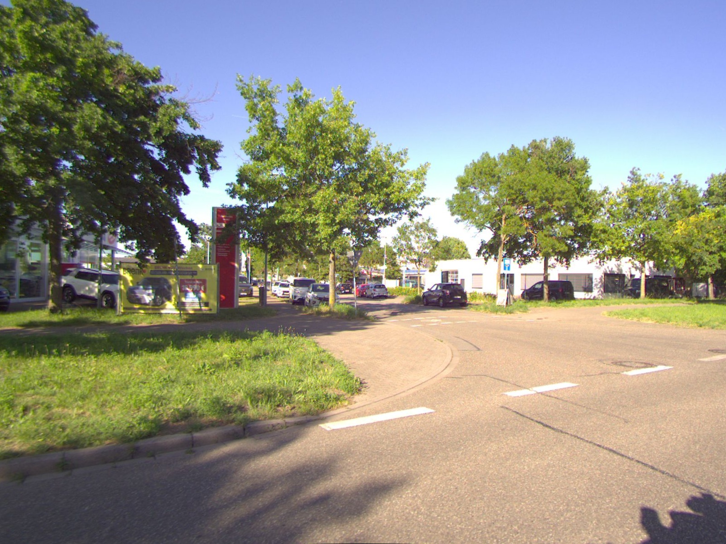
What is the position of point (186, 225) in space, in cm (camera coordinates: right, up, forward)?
(-620, 160, 1580)

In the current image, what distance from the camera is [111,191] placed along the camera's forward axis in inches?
566

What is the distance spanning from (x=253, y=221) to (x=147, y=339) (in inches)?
349

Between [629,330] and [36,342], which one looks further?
[629,330]

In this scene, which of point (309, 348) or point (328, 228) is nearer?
point (309, 348)

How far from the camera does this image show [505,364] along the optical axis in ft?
27.9

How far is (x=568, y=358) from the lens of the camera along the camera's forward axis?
894 centimetres

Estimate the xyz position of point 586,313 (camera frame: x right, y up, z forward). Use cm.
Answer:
(1056, -189, 2104)

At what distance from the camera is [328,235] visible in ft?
56.8

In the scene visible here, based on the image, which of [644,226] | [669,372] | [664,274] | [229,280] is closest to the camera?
[669,372]

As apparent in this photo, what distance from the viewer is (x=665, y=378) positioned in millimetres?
7087

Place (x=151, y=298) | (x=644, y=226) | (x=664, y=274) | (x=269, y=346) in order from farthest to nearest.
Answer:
(x=664, y=274) → (x=644, y=226) → (x=151, y=298) → (x=269, y=346)

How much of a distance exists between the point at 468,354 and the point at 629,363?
3.05 meters

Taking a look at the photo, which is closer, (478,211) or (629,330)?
(629,330)

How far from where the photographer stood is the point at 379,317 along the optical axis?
18831 mm

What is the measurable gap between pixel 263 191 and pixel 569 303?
1834cm

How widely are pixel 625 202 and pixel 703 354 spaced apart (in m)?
29.2

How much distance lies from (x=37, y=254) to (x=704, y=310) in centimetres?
3503

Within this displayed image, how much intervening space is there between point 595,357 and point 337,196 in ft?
36.5

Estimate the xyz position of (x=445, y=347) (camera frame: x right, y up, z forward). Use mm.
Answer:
(1967, -1743, 10652)

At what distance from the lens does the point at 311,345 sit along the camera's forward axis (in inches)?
378

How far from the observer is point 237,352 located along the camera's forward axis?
8245 millimetres

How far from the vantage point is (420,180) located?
19302 mm
